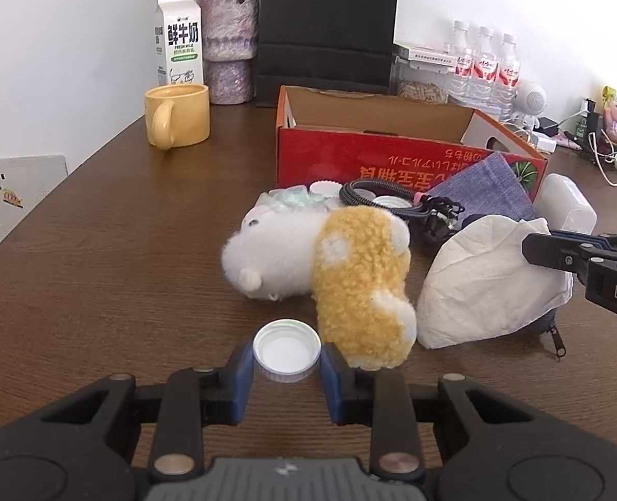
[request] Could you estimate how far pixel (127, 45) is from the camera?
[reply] Depth: 73.1 cm.
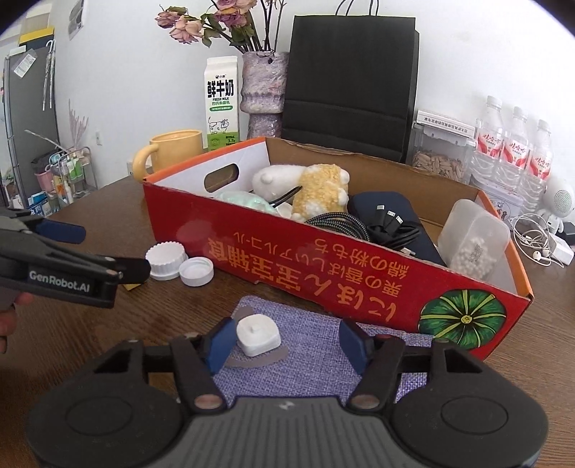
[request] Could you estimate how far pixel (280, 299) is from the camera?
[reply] Depth: 20.4 cm.
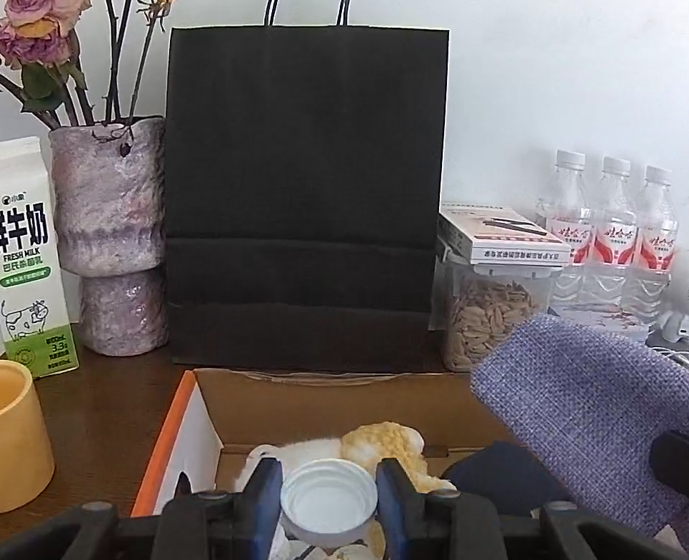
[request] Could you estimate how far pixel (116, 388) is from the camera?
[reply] Depth: 46.3 cm.
